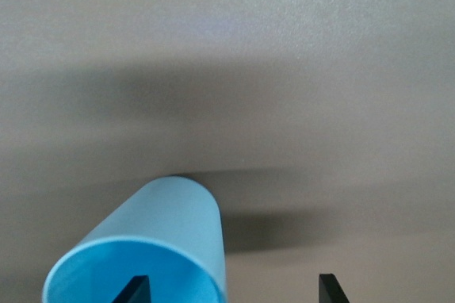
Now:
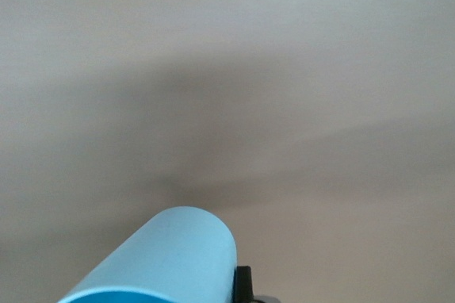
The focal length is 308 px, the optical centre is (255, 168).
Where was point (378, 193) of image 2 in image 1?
[310, 262]
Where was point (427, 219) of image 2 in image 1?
[372, 297]
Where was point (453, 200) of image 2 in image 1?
[406, 276]
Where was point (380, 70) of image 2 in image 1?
[314, 106]
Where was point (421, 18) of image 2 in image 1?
[369, 41]
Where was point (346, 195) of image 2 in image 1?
[269, 262]
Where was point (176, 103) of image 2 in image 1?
[29, 124]
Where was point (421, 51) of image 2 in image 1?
[369, 85]
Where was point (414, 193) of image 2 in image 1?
[356, 266]
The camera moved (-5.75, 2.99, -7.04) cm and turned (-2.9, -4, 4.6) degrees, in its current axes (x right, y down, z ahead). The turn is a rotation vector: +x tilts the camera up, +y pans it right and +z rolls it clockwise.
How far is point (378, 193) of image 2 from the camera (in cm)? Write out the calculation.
Same point in image 1: (310, 262)
Lens distortion: small
With the camera's turn undone = (310, 262) rotated by (2.9, 4, -4.6) degrees = (338, 241)
Disparity in y = 241 - 193 = 48 px
Pixels from centre = 241 - 168 = 73 px
Depth = (focal length * move down - pixels from centre * move ahead) / disparity = (308 * 2.99 - 73 * (-7.04)) / 48 = (920.92 - (-513.92)) / 48 = 1434.84 / 48 = 29.9 cm
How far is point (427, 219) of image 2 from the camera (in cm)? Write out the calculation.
Same point in image 1: (372, 297)
Lens distortion: small
With the camera's turn undone = (372, 297) rotated by (2.9, 4, -4.6) degrees = (404, 272)
Disparity in y = 272 - 219 = 53 px
Pixels from centre = 272 - 168 = 104 px
Depth = (focal length * move down - pixels from centre * move ahead) / disparity = (308 * 2.99 - 104 * (-7.04)) / 53 = (920.92 - (-732.16)) / 53 = 1653.08 / 53 = 31.2 cm
